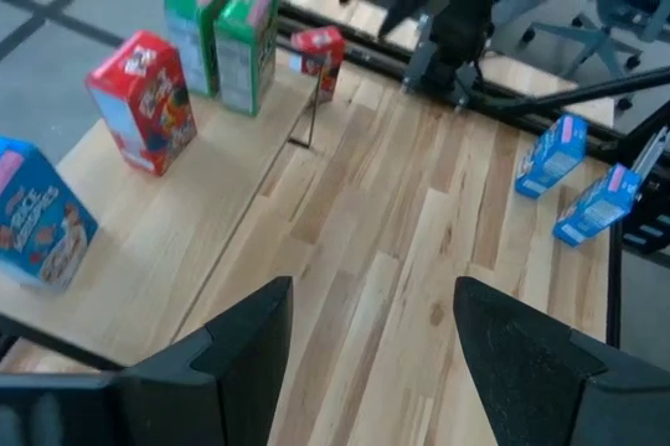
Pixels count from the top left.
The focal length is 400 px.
Aligning the claw with the green cereal box seen at x=247, y=19 in the tool frame takes 10.1 cm left and 11.1 cm up.
For the fingertips to be even with the red box seen at x=137, y=82, the arm must advance 25.3 cm.
Along its own axes, the gripper should go toward the red box seen at x=137, y=82 by 18.1 cm left and 5.5 cm up.
The side offset from the fingertips to the blue cereal box seen at x=15, y=216 works out to 24.5 cm left.
The approach-axis offset between the TCP and the green cereal box seen at x=247, y=19 is 32.4 cm.
